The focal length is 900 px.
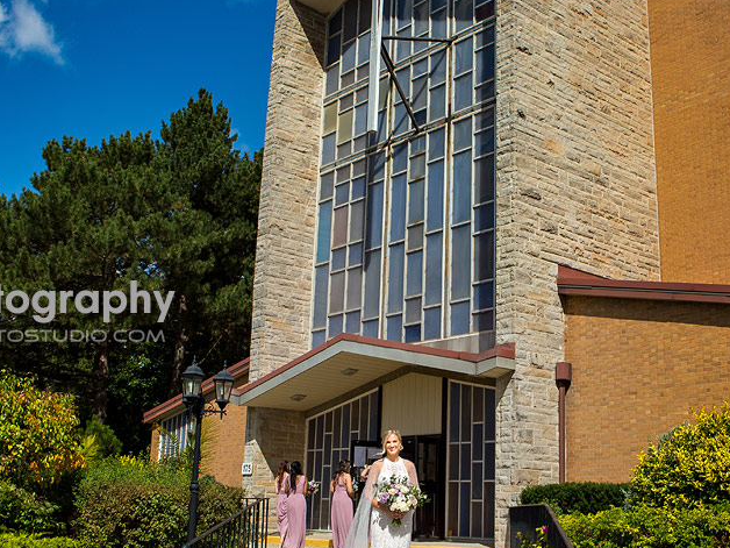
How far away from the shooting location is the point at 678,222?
18306 mm

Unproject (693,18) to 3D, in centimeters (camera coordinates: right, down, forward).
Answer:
(713, -555, 1915)

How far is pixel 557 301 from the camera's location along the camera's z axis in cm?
1581

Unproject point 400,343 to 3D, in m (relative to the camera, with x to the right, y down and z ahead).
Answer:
(0.67, 1.28, 16.60)

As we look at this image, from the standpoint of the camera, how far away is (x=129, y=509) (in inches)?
418

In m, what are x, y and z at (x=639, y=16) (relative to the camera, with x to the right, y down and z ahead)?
(6.12, -5.72, 19.68)

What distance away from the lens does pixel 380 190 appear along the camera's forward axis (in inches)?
802

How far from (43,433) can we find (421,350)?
21.1 ft

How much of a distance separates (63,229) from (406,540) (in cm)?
2110

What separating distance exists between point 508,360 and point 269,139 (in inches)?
398

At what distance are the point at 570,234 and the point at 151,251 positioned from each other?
50.5 feet

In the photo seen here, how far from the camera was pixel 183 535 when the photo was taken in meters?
10.7

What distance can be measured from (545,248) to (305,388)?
646cm

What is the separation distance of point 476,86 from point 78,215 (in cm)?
1404

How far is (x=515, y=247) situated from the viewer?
15.6 meters

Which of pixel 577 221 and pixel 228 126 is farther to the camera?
pixel 228 126

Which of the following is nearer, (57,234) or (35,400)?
(35,400)

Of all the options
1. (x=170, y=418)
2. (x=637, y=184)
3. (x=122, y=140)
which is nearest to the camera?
(x=637, y=184)

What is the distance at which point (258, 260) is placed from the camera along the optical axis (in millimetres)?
21661

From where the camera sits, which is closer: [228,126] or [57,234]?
[57,234]

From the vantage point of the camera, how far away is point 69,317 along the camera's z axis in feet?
87.1

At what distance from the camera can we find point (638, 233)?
18.0 m

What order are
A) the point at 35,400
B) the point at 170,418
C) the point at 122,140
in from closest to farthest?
the point at 35,400, the point at 170,418, the point at 122,140
